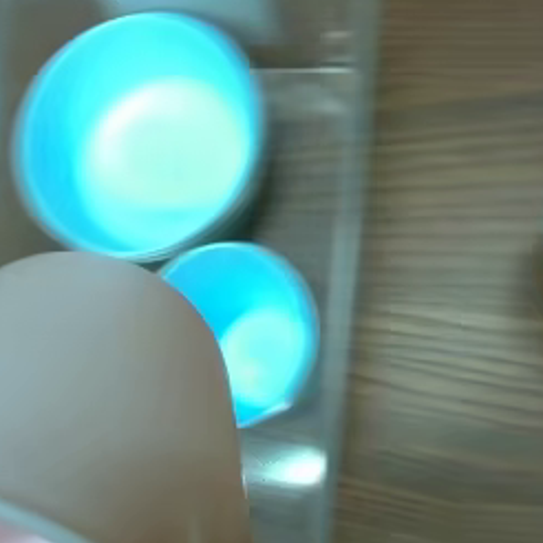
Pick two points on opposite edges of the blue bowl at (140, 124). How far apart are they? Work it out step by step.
Real size ≈ 12.3 cm
Edges: (14, 136), (263, 136)
Size in the image = 263 − 14 = 249 px
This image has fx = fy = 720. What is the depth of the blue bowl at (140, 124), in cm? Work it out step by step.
Depth = focal length × real size ÷ size in the image = 720 × 12.3 ÷ 249 = 35.6 cm
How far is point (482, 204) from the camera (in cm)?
36.1
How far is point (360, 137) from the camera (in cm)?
38.0
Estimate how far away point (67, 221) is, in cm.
35.4
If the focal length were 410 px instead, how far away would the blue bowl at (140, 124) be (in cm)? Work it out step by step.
Depth = focal length × real size ÷ size in the image = 410 × 12.3 ÷ 249 = 20.3 cm
